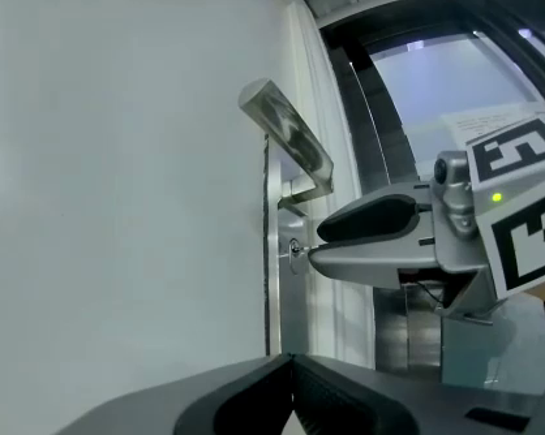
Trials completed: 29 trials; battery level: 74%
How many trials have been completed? 29 trials have been completed.
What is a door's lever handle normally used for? It is used to unlatch the door so it can be opened or closed.
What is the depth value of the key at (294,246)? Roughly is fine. I'd estimate 0.20 meters.
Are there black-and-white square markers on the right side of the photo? Yes, there are.
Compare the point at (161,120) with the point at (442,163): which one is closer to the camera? The point at (442,163) is closer.
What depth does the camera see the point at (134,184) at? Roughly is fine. About 0.10 meters.
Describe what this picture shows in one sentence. A robot gripper with black-and-white markers on it is holding a small key at the lock of a pale door, just below a shiny metal lever handle.
